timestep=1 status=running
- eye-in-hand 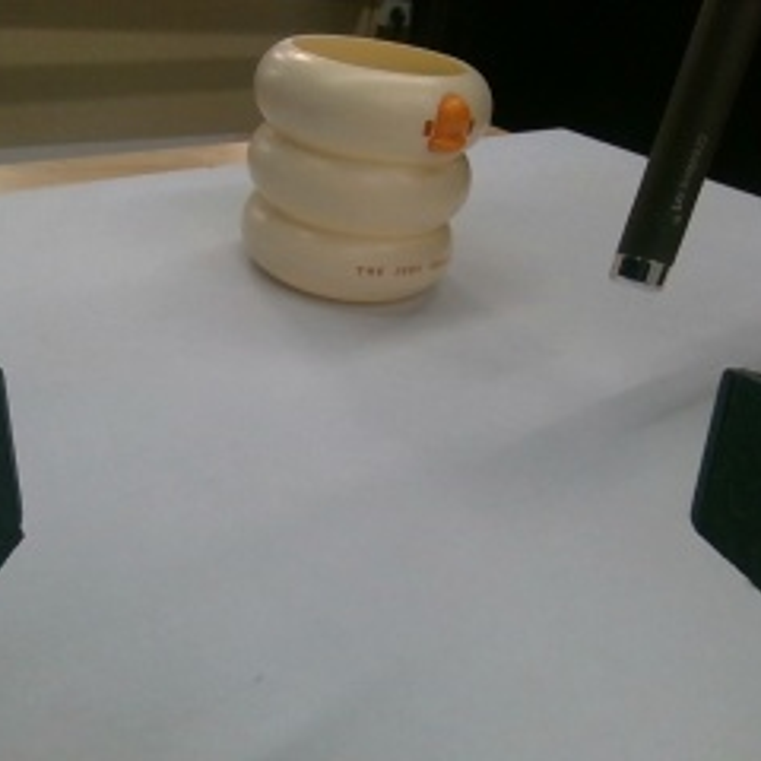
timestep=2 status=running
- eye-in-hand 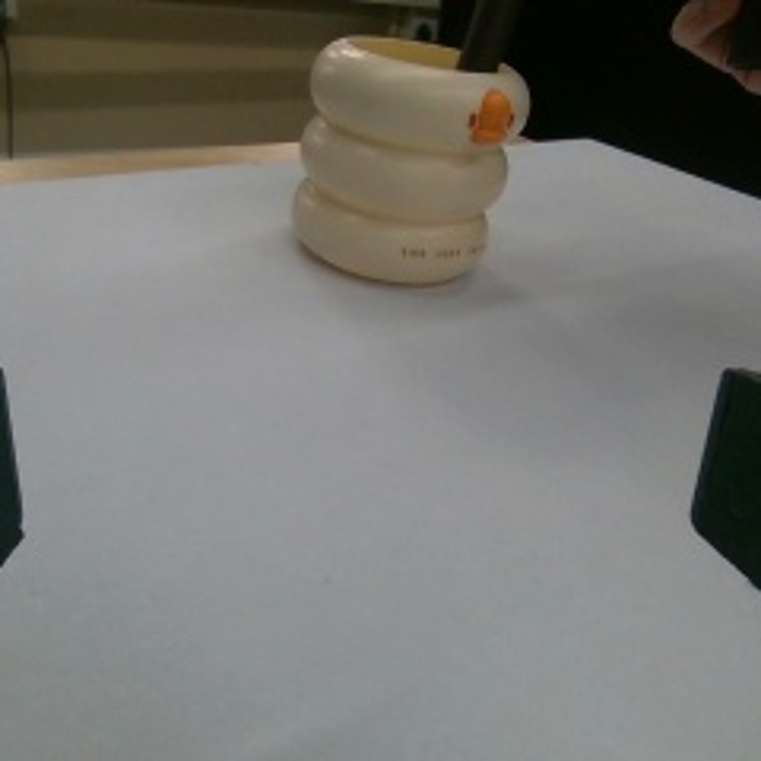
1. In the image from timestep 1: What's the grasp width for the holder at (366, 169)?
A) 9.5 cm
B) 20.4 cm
A) 9.5 cm
